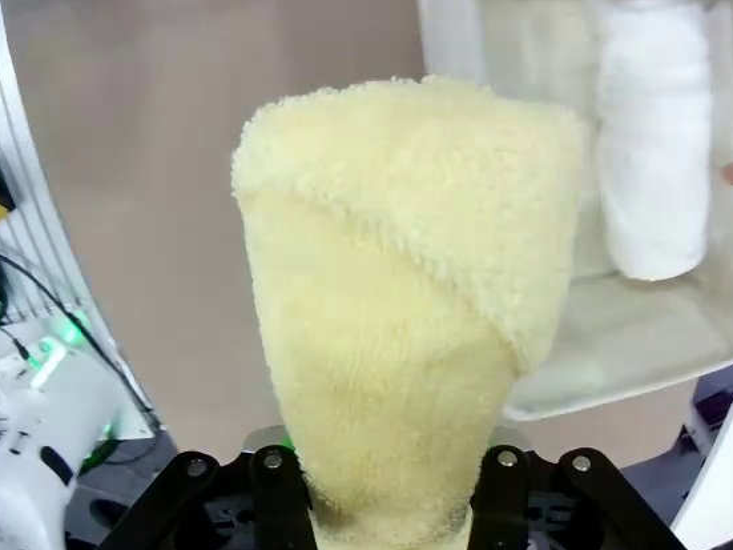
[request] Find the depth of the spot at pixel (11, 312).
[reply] 54.7 centimeters.
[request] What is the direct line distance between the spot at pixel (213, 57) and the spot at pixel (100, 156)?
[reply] 11.7 centimeters.
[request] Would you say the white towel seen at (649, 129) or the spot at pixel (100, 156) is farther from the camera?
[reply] The spot at pixel (100, 156).
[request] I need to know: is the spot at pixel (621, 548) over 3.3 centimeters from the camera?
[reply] Yes.
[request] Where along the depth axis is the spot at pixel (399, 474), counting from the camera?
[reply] 9.9 centimeters.
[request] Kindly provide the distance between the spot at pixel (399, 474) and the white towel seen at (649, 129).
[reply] 25.8 centimeters.
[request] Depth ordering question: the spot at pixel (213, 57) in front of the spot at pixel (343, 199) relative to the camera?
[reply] No.
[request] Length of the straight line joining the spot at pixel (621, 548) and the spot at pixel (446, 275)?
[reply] 6.5 centimeters.
